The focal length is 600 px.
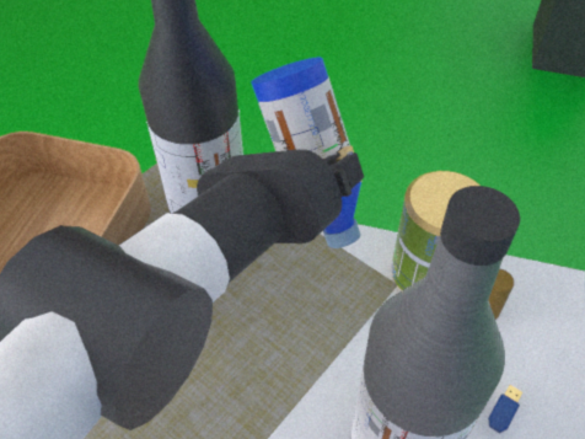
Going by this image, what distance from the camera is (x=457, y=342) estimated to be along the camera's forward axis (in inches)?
11.42

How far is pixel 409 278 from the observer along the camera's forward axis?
546 millimetres

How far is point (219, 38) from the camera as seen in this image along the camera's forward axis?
2.168 m

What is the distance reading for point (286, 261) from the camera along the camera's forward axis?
1.961ft

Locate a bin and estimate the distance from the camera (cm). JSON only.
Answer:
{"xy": [9, 214], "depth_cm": 63.5}

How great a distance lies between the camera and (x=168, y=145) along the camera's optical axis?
0.493 meters

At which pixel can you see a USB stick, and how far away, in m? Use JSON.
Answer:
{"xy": [504, 410], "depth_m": 0.490}

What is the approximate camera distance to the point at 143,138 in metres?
1.844

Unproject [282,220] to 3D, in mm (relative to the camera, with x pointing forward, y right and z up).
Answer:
(418, -7, -1)

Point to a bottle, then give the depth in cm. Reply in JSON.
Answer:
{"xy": [433, 357], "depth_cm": 29.7}

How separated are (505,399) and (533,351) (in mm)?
62

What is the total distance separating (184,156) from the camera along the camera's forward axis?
0.498 m

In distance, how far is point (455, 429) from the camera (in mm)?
335

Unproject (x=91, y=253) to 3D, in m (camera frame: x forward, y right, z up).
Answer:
(0.333, -0.108, -0.018)
